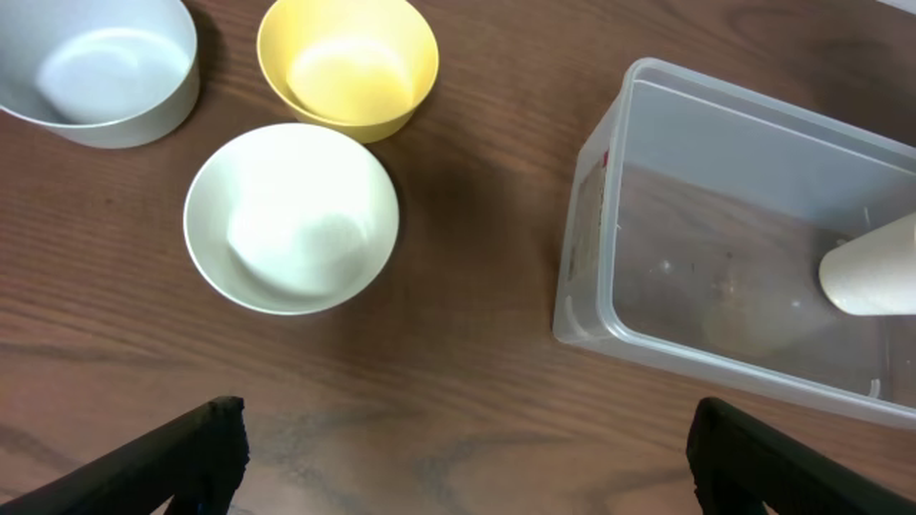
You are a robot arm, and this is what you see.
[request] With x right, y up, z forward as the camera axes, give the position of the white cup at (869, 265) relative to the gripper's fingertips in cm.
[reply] (29.8, 2.9, 23.8)
